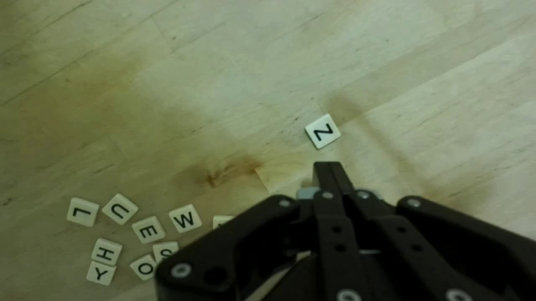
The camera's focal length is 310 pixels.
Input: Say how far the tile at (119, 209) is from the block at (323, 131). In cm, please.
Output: 15.5
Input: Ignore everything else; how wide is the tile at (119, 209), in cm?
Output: 1.9
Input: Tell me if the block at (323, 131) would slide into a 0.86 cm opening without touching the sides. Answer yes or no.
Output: No
